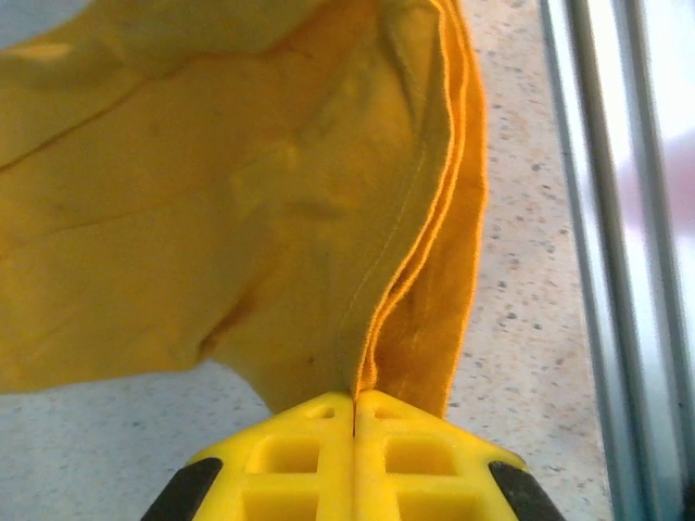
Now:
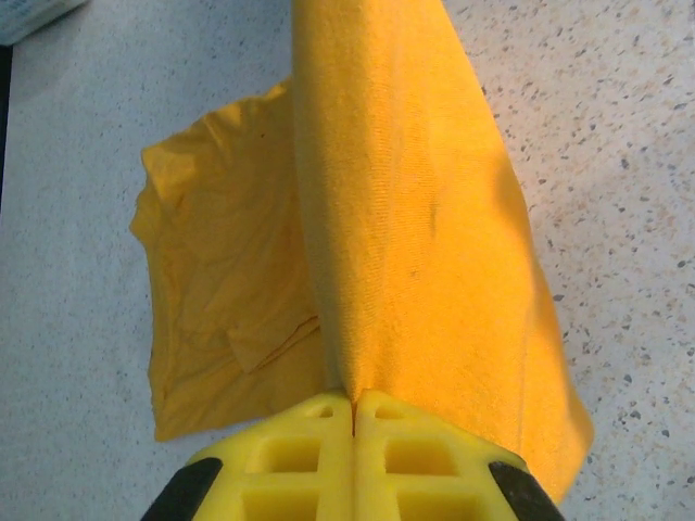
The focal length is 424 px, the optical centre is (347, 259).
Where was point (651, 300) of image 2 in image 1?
[513, 206]
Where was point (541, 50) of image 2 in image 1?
out of view
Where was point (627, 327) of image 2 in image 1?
[496, 236]
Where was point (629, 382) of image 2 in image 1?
[503, 288]
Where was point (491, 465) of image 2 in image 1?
on the gripper
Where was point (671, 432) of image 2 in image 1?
[542, 325]
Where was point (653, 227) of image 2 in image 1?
[508, 134]
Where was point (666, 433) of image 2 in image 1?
[537, 327]
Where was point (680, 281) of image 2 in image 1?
[535, 185]
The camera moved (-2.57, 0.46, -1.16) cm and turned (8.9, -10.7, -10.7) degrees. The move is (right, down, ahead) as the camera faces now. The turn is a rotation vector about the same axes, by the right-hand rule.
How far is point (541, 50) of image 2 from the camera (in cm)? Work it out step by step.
Match in image 1: out of view, so can't triangulate
Estimated depth ≈ 22.9 cm
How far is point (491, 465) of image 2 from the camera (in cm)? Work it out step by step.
Match in image 1: it moves with the camera, so can't triangulate
Estimated depth ≈ 6.1 cm
